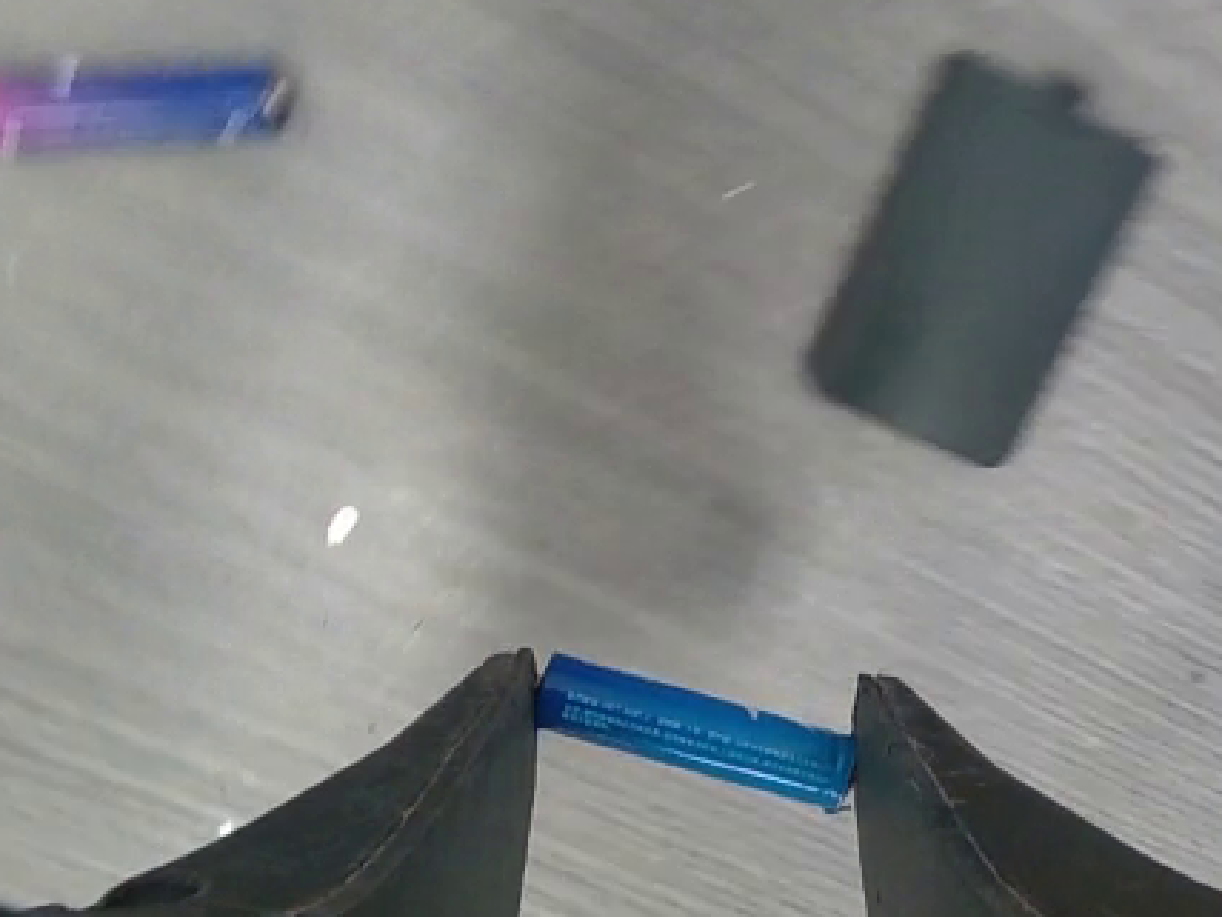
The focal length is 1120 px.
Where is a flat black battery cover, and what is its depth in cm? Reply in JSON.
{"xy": [977, 255], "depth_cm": 17.6}
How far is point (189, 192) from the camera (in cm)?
16.7
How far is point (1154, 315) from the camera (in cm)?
18.5
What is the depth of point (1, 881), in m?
0.200
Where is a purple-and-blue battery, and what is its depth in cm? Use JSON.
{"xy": [118, 104], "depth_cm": 15.5}
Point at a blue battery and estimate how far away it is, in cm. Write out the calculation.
Position in the image: (695, 729)
Opposite edges: (684, 771), (706, 694)
Apparent size = sqrt((706 - 684)^2 + (771 - 694)^2) = 80 px
Real size: about 1.0 cm
Depth = focal length * real size / apparent size = 1120 * 1.0 / 80 = 14.0 cm
